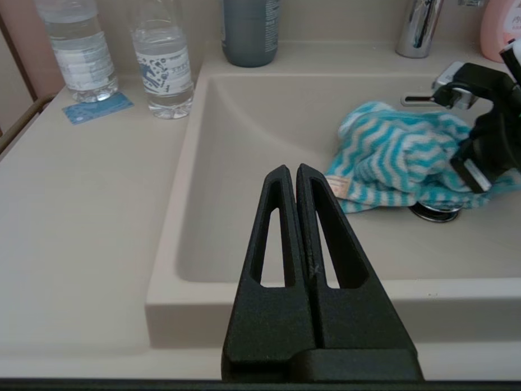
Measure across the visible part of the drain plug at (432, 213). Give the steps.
Physical size ~ 5.3 cm
Endpoints: (410, 210), (456, 217)
Size in the image = sqrt((456 - 410)**2 + (217 - 210)**2) = 47 px
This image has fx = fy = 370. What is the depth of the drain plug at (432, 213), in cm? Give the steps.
Distance = focal length * physical size / size in the image = 370 * 5.3 / 47 = 41.7 cm
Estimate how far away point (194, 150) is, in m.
0.32
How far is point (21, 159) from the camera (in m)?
0.41
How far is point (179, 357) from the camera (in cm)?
25.1
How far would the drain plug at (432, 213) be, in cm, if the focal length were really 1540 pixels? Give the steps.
Distance = focal length * physical size / size in the image = 1540 * 5.3 / 47 = 173.7 cm
